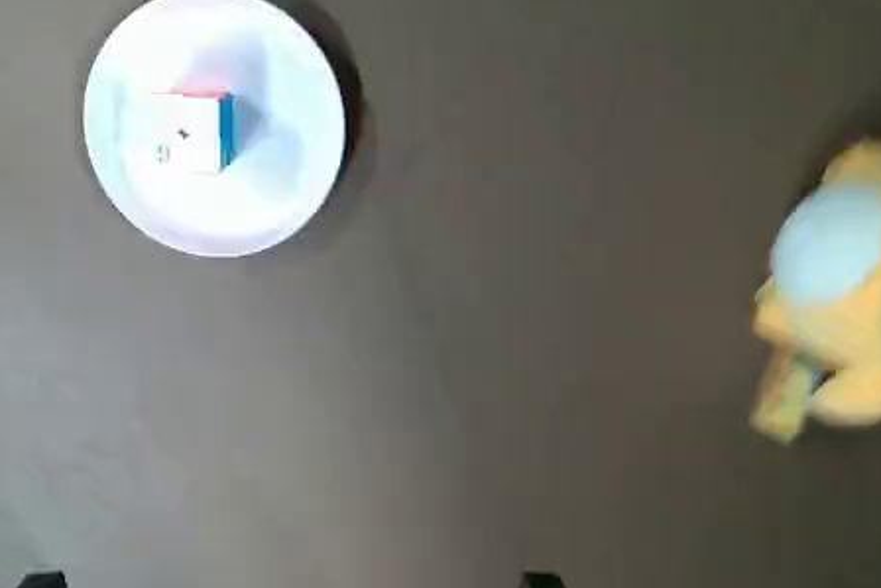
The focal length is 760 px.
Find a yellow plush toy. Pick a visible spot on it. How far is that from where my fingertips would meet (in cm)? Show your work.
Where the fingertips would meet: at (301, 577), depth ≈ 15.6 cm
Yellow plush toy: at (862, 307), depth ≈ 45.9 cm
Ahead = object depth − fingertip depth = 45.9 − 15.6 = 30.3 cm
Right of the fingertips ≈ 32.4 cm
Down from the fingertips ≈ -5.6 cm
Total distance = √(ahead² + right² + down²) = √(30.3² + 32.4² + (-5.6)²) = 44.7 cm
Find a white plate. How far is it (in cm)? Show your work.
Position in the image: (197, 40)
Opposite edges: (85, 122), (345, 122)
Span in the image = 345 − 85 = 260 px
True span ≈ 18.1 cm
Distance from the camera = focal length × true span / span in the image = 760 × 18.1 / 260 = 52.9 cm
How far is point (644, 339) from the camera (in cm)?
57.7
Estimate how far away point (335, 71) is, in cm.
52.7
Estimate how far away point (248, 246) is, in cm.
55.6
